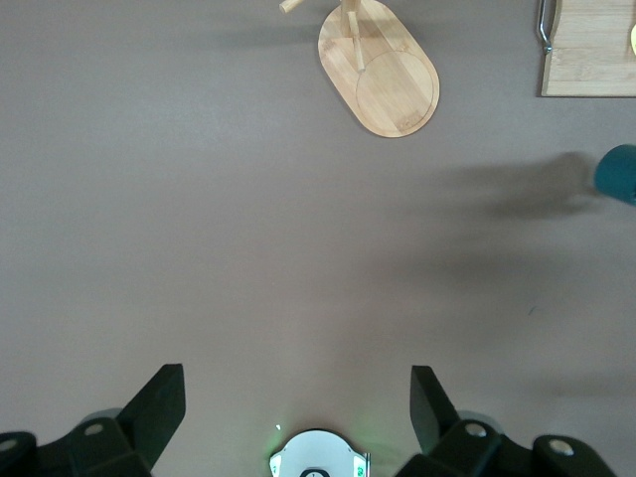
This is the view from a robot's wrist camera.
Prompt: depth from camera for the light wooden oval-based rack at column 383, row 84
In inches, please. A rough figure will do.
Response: 23 inches

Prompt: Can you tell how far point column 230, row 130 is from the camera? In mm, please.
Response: 627 millimetres

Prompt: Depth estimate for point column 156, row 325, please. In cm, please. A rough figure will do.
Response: 71 centimetres

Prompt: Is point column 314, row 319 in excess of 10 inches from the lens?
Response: yes

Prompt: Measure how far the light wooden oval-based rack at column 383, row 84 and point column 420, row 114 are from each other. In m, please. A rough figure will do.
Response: 0.08 metres

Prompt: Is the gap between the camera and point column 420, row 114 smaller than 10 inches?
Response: no

